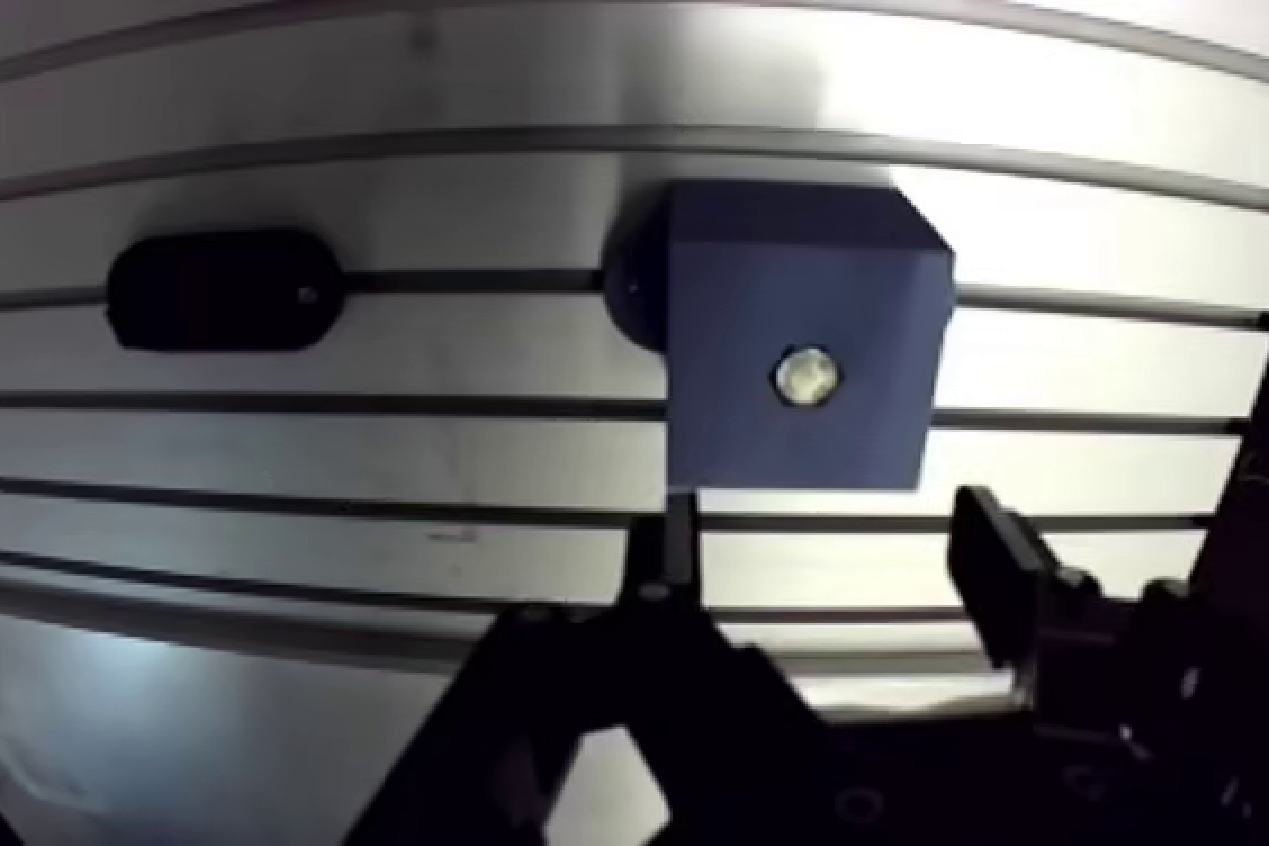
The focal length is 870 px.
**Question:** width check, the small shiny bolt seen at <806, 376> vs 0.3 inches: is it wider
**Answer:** yes

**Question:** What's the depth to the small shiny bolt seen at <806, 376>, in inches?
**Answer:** 9.1 inches

